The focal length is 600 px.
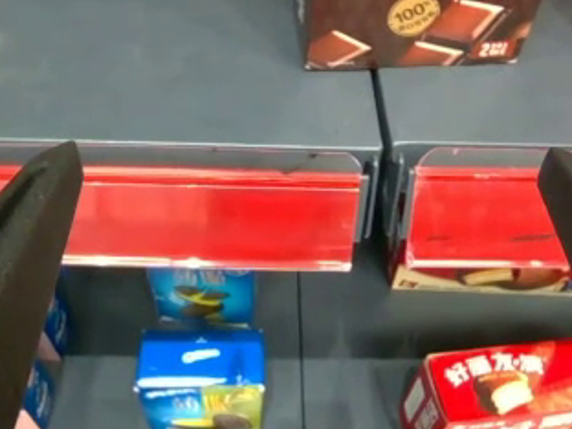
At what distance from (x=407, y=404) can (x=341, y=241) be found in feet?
1.232

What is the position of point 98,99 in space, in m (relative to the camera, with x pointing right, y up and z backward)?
(-0.074, 0.046, -0.233)

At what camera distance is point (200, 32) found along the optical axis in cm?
26.1

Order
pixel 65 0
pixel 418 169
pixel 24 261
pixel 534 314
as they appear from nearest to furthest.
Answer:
pixel 24 261, pixel 418 169, pixel 65 0, pixel 534 314

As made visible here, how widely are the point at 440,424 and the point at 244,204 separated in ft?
1.143

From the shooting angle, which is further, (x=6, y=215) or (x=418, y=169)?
(x=418, y=169)

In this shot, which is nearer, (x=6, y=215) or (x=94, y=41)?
(x=6, y=215)

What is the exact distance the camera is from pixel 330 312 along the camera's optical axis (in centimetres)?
64.5

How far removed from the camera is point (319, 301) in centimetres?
65.1

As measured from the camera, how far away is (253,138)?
0.733 feet

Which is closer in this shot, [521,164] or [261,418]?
[521,164]

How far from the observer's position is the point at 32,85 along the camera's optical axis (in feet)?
0.776

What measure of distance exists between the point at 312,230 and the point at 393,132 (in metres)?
0.048

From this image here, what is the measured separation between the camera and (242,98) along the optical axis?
237 mm

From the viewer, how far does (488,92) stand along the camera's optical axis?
24.3 cm

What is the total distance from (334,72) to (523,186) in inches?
3.43

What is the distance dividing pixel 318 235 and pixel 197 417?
0.348 meters

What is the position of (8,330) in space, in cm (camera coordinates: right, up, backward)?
(-4.1, -1.7, -8.8)

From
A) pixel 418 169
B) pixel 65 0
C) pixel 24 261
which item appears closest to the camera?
pixel 24 261

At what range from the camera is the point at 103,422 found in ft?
1.884

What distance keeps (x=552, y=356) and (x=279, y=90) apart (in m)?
0.383

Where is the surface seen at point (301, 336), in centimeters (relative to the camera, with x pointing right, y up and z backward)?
(1.6, -12.6, -63.1)

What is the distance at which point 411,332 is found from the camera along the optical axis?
63.7 centimetres
